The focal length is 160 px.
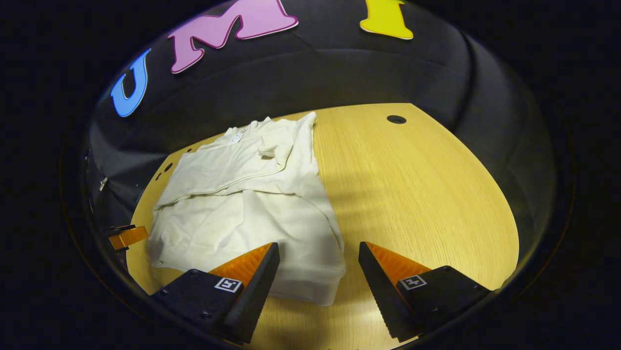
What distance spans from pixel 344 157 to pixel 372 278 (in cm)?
24.5

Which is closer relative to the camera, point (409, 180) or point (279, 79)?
point (409, 180)

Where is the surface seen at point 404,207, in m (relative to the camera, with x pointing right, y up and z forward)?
(0.135, -0.052, 0.193)

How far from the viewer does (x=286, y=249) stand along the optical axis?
176 mm

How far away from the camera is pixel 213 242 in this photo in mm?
190

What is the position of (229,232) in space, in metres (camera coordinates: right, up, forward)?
(-0.124, -0.099, 0.203)

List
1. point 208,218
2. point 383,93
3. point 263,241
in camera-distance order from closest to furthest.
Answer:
point 263,241 → point 208,218 → point 383,93

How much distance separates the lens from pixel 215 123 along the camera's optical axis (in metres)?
0.479

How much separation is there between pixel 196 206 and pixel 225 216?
0.104m

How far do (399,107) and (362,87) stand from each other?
0.147 m

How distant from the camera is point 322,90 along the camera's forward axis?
41.3cm

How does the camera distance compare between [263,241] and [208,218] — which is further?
[208,218]

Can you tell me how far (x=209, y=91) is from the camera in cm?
33.9

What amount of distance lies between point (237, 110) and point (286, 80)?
7.90 inches

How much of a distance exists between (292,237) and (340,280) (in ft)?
0.293

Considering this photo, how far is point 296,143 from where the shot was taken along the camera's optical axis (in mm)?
316

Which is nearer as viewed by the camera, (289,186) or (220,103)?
(289,186)

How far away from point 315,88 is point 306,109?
0.096 m

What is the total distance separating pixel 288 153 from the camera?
0.301m

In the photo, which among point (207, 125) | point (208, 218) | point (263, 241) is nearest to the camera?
point (263, 241)

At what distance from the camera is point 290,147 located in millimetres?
310

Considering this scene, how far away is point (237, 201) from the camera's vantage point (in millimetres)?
250

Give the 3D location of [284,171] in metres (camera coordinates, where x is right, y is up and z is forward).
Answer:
(-0.048, 0.007, 0.281)
